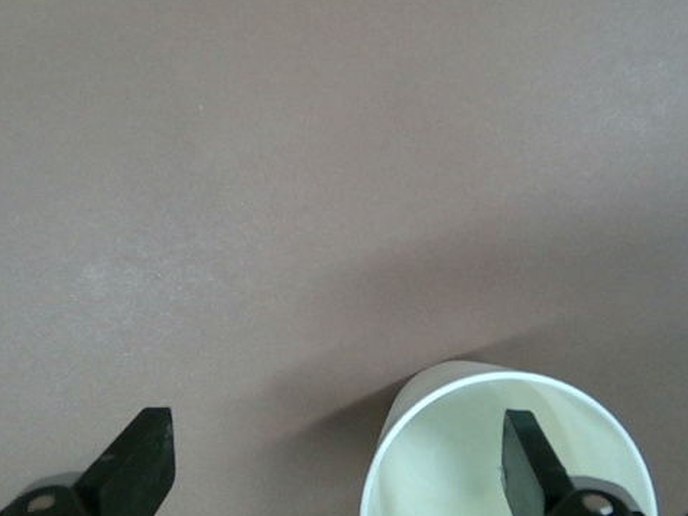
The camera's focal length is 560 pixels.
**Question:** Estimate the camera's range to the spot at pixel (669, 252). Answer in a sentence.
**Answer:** It's 0.226 m away.

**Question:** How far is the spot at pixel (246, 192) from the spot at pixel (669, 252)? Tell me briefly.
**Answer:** Looks like 0.178 m.

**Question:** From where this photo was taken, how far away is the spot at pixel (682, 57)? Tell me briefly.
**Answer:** About 0.228 m from the camera.

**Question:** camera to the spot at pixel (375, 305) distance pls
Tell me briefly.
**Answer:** 0.230 m or so.

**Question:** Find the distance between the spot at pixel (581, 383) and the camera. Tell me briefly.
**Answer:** Looks like 0.226 m.

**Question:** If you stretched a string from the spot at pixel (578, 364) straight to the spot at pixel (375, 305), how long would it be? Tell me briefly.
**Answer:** Best guess: 0.087 m.

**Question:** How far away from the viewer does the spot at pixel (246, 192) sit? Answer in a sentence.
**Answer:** It's 0.233 m away.

